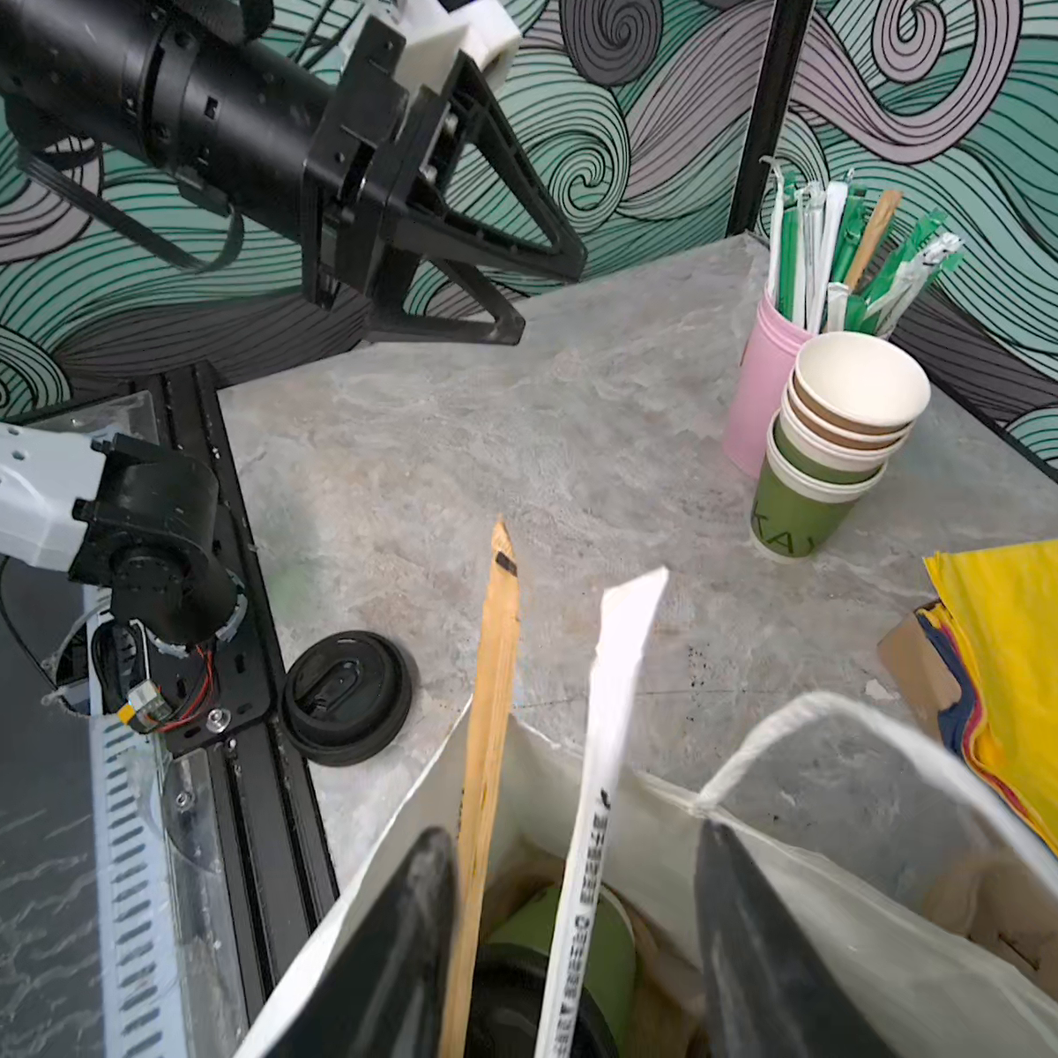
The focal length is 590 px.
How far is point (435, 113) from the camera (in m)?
0.206
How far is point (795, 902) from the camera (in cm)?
16.8
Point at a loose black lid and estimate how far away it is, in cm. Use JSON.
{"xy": [346, 697], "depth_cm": 41.4}
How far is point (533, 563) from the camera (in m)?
0.517
